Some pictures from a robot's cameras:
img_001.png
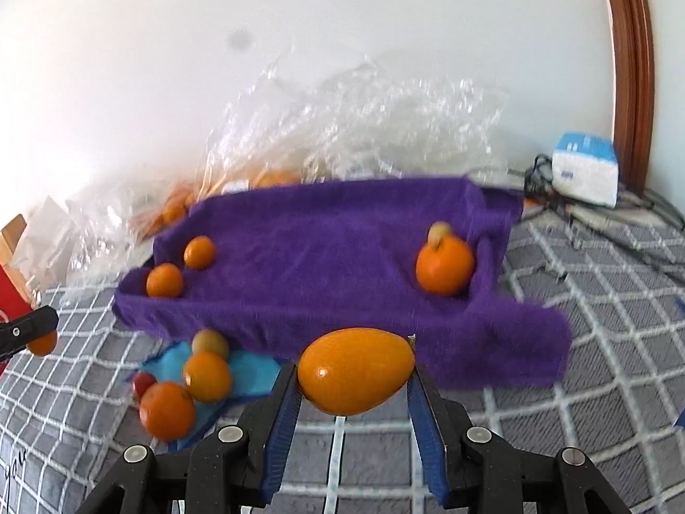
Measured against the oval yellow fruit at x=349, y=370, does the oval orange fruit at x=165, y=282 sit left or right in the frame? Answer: left
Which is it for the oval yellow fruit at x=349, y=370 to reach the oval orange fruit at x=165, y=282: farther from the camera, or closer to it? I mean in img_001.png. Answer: farther
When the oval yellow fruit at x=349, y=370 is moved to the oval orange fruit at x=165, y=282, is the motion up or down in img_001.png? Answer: up
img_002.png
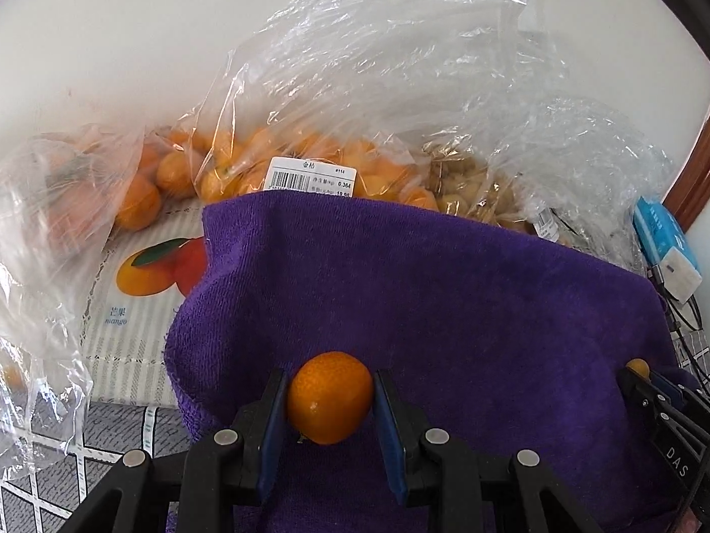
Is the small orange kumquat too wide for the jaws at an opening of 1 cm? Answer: yes
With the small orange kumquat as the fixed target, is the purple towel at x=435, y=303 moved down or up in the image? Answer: down
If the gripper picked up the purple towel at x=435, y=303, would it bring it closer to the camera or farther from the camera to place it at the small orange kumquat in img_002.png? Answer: closer
